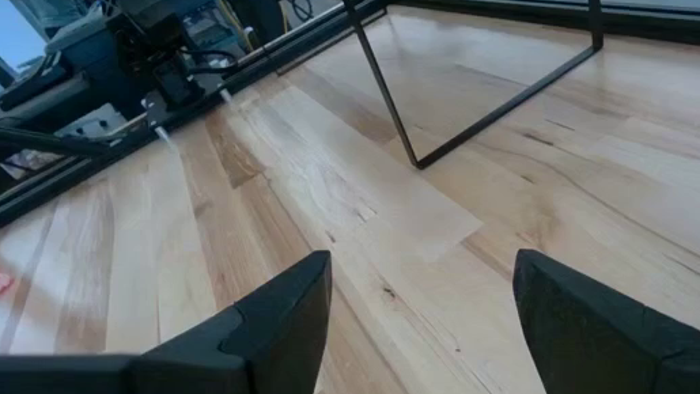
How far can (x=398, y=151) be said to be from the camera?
1.235 ft

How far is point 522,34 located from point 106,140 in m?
0.601

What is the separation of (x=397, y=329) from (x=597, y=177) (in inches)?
6.00

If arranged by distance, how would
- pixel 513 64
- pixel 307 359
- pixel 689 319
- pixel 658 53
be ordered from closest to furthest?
pixel 307 359 → pixel 689 319 → pixel 658 53 → pixel 513 64

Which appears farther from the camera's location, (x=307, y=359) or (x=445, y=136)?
(x=445, y=136)

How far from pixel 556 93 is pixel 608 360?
1.065 feet

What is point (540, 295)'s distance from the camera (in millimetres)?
88

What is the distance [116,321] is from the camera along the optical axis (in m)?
0.361

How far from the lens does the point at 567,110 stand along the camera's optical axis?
32.1cm

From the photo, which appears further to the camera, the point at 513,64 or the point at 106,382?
the point at 513,64

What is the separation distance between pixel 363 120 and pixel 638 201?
0.274 meters

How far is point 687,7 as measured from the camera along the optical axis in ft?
1.086

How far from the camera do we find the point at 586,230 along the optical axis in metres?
0.234

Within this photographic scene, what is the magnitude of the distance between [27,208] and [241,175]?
0.417 metres

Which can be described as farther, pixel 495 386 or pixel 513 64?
pixel 513 64

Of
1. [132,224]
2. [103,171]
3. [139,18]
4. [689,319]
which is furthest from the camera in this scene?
[103,171]

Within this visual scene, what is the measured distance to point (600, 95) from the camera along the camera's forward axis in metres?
0.318

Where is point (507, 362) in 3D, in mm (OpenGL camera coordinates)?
(73, -76, -199)

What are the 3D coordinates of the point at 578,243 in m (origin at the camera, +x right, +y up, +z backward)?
(0.124, -0.025, -0.230)

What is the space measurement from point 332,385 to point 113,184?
50.5 centimetres

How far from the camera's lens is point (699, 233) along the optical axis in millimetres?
204

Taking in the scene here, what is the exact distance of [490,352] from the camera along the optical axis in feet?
0.677

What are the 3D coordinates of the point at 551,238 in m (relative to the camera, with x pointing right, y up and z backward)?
(0.113, -0.023, -0.240)
